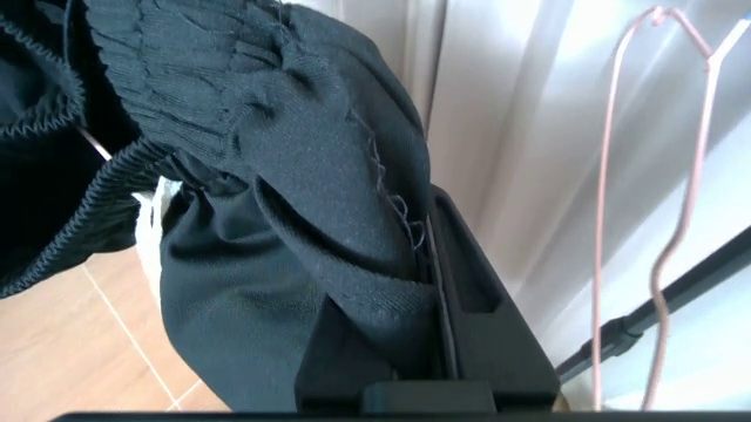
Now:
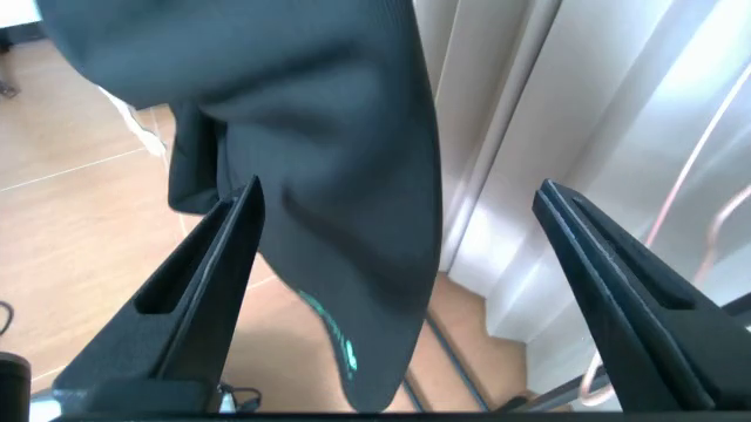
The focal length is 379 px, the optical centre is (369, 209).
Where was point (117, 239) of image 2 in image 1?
[47, 373]
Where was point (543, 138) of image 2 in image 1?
[457, 159]
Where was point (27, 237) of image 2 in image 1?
out of view
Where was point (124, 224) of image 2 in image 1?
[51, 353]
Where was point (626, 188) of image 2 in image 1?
[539, 189]
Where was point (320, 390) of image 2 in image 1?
out of view
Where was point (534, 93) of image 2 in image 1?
[438, 123]
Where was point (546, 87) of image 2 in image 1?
[447, 117]
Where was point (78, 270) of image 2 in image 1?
out of view
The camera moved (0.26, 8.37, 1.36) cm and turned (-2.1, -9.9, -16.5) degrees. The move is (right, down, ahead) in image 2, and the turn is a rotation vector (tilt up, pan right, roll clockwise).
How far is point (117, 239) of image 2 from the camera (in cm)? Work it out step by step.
Same point in image 1: (47, 373)
Lens distortion: small
Corrected for the turn = (47, 373) rotated by (2.1, 9.9, 16.5) degrees = (122, 262)
Disparity in y = 262 - 239 = 23 px
Pixels from centre = 262 - 209 = 53 px
Depth = (focal length * move down - pixels from centre * move ahead) / disparity = (379 * 8.37 - 53 * 1.36) / 23 = (3172.23 - 72.08) / 23 = 3100.15 / 23 = 134.8 cm
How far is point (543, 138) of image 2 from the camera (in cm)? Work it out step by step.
Same point in image 1: (457, 159)
Lens distortion: small
Corrected for the turn = (457, 159) rotated by (2.1, 9.9, 16.5) degrees = (543, 180)
Disparity in y = 180 - 138 = 42 px
Pixels from centre = 180 - 209 = -29 px
Depth = (focal length * move down - pixels from centre * move ahead) / disparity = (379 * 8.37 - (-29) * 1.36) / 42 = (3172.23 - (-39.44)) / 42 = 3211.67 / 42 = 76.5 cm
